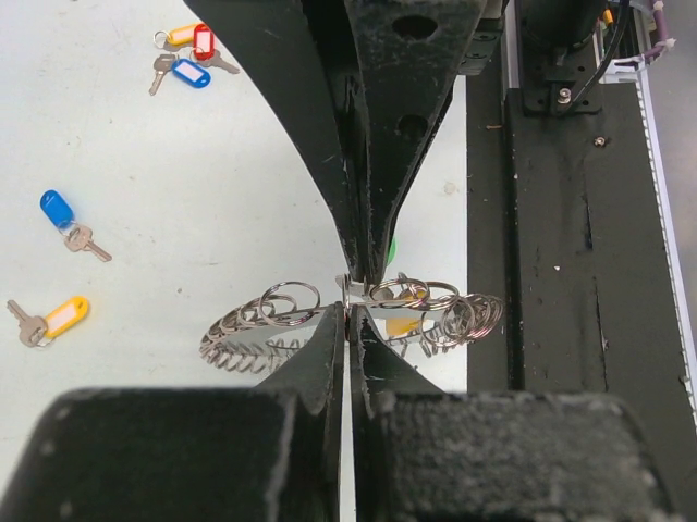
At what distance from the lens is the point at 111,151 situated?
430 mm

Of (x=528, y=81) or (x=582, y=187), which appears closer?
(x=582, y=187)

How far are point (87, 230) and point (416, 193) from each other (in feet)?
1.026

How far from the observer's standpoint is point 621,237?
0.358 metres

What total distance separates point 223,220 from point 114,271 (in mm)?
108

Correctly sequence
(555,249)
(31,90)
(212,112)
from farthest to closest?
(31,90)
(212,112)
(555,249)

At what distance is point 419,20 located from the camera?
7.6 centimetres

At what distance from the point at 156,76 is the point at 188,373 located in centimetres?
32.3

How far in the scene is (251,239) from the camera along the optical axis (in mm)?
386

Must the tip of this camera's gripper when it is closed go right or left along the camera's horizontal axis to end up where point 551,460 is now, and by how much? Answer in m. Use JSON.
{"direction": "right", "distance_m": 0.017}

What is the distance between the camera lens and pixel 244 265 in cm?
37.7

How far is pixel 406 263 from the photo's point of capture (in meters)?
0.371

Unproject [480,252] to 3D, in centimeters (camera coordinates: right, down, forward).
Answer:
(11.2, -1.0, 37.1)

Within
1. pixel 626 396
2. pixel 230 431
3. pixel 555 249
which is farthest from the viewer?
pixel 555 249

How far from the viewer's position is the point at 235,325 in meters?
0.175

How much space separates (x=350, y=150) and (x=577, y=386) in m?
0.291

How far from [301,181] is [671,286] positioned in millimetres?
328

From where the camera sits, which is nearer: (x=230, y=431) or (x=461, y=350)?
(x=230, y=431)

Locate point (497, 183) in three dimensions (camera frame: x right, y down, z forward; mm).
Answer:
(135, -75, 394)

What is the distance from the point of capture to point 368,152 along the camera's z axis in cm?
11.8

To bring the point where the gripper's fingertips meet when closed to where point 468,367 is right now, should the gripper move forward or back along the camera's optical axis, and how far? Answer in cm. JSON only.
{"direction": "forward", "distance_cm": 18.9}

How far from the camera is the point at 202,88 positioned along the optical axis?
449 mm

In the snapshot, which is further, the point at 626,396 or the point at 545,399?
the point at 626,396

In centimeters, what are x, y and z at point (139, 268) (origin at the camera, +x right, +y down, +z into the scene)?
(-19.3, 0.3, 38.4)

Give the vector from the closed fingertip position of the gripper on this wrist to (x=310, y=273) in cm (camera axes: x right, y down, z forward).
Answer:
(-3.4, -1.0, 22.1)

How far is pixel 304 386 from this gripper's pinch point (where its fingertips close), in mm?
69

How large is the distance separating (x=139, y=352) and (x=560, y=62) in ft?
1.548
